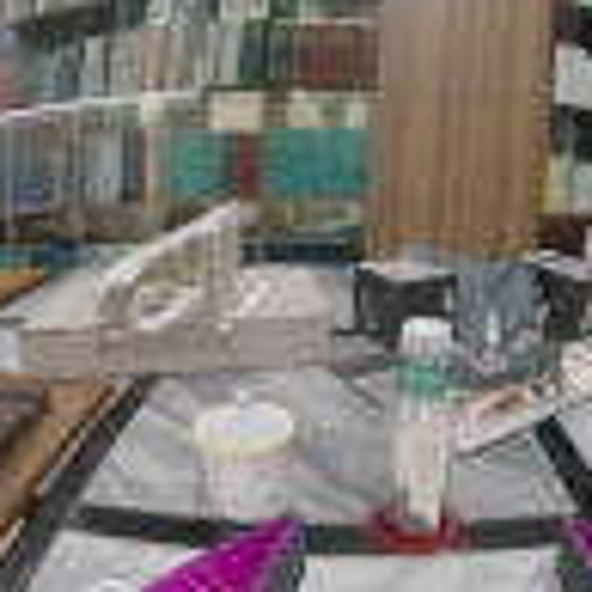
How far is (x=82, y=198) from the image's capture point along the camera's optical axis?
2.359m

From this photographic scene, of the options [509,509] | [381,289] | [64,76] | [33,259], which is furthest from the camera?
[33,259]

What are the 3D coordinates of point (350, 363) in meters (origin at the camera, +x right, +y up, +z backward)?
(0.088, -0.109, -0.868)

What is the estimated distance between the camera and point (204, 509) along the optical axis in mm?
520

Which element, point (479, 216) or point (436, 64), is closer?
point (436, 64)

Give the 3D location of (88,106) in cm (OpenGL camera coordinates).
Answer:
(-101.7, 86.4, -224.5)

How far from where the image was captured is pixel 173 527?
490 millimetres

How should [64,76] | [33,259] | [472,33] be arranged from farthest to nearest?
1. [33,259]
2. [64,76]
3. [472,33]

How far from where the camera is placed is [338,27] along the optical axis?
205.0 cm

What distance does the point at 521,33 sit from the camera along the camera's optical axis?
195.2 centimetres

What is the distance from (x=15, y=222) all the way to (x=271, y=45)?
1.586m

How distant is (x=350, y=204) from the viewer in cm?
244.1

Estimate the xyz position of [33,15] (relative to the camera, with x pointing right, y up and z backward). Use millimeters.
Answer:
(-1437, 1381, -2141)

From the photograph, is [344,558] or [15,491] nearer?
[344,558]

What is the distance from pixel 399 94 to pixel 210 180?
880mm

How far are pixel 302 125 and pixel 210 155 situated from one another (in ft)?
1.361

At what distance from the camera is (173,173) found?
2.295 m

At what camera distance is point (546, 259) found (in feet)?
2.260

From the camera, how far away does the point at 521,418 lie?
0.650 m

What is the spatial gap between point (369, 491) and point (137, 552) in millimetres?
254

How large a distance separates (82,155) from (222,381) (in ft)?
6.265

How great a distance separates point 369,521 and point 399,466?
9.7 centimetres

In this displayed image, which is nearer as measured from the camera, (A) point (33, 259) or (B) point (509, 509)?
(B) point (509, 509)
